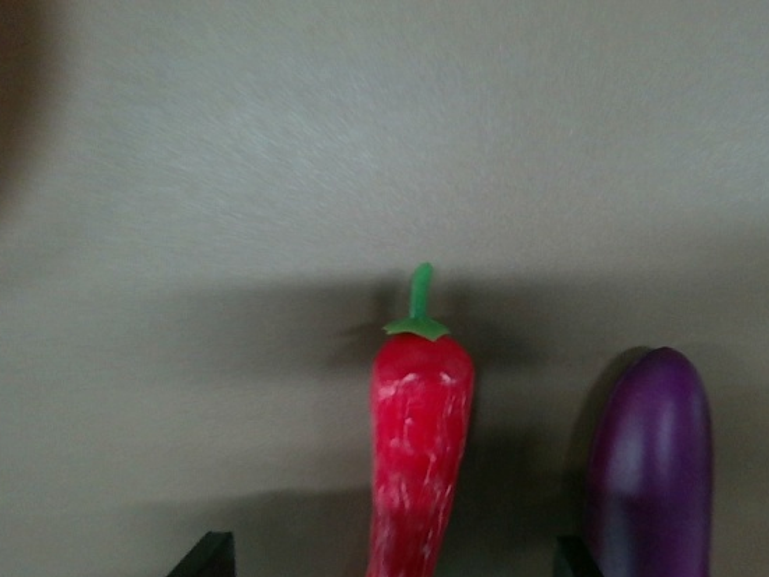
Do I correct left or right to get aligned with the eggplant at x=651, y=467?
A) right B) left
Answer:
A) right
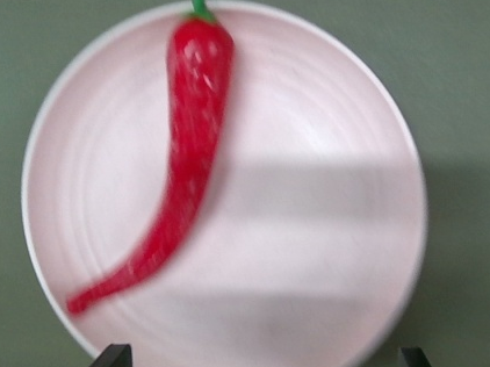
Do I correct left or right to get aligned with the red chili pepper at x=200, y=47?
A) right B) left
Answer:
B) left
